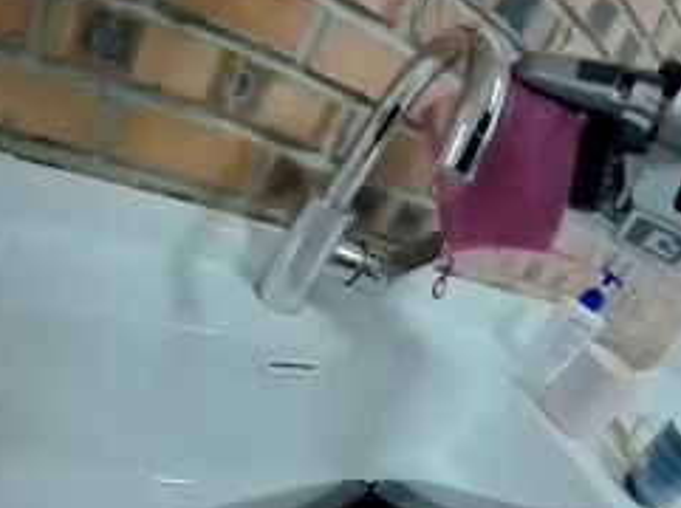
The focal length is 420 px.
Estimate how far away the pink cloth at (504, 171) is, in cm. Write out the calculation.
Physical size ≈ 12.4 cm
Edges: (490, 246), (522, 85)
Apparent size = √((522 − 490)² + (246 − 85)²) = 164 px
Depth = focal length × physical size / apparent size = 420 × 12.4 / 164 = 31.8 cm
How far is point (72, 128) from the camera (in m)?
0.286
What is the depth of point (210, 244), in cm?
35.9
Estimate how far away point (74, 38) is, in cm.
25.1
